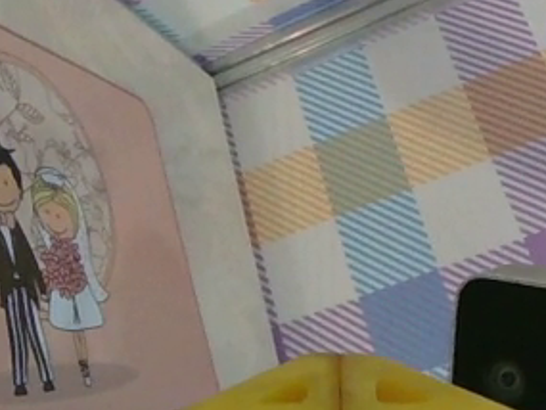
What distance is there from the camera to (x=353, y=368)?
86 mm

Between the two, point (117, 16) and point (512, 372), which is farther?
point (117, 16)

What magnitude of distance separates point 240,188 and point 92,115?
48.2 centimetres

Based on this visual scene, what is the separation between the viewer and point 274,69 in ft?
2.828

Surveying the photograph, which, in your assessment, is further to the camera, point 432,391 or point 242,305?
point 242,305

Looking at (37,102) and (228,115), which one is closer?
(37,102)

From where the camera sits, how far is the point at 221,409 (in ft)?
0.258

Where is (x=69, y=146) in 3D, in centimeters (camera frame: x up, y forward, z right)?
(2.7, 35.1, -9.2)

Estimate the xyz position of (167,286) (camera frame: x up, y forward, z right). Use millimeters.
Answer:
(-40, 393, -52)

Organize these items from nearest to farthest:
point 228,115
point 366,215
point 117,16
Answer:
point 117,16 → point 366,215 → point 228,115

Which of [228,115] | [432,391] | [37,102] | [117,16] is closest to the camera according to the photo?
[432,391]

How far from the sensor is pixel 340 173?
81.6 centimetres

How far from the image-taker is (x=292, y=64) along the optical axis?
0.861 metres

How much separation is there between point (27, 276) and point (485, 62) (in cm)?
60.3

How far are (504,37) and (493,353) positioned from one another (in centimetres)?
68.5

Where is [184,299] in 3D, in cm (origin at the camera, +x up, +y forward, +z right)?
(-4.8, 40.3, -4.5)

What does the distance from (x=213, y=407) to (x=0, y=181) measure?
241 millimetres

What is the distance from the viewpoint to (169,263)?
401 millimetres

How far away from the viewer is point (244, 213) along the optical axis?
0.848m

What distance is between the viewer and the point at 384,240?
0.780 metres

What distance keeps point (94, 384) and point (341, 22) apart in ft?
1.974

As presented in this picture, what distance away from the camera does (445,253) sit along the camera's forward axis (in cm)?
75.1

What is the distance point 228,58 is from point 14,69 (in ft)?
1.780
